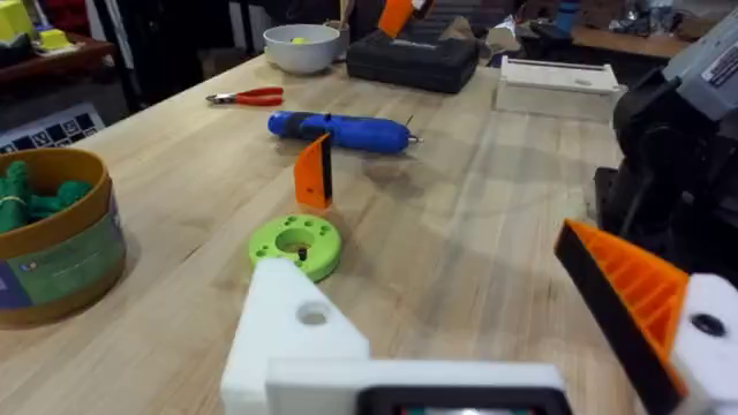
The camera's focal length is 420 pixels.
how much behind the plain white holder at <288, 334> is the black box at <412, 58>
Answer in m.
About 0.646m.
Give me the depth of point <58, 265>. Answer in m.
About 0.322m.
Which sits closer to the camera, point <618, 261> or the bucket at <52, 235>, in this frame?
Point <618, 261>.
please estimate depth for point <502, 185>
Answer in m.
About 0.533m.
Let me know the depth of point <322, 236>. Answer in m.
About 0.412m.
Point <122, 103> nearer to the lens than point <692, 61>?
No.
Using depth, how far is the plain white holder at <288, 334> from point <692, 61>, in m?
About 0.387m.
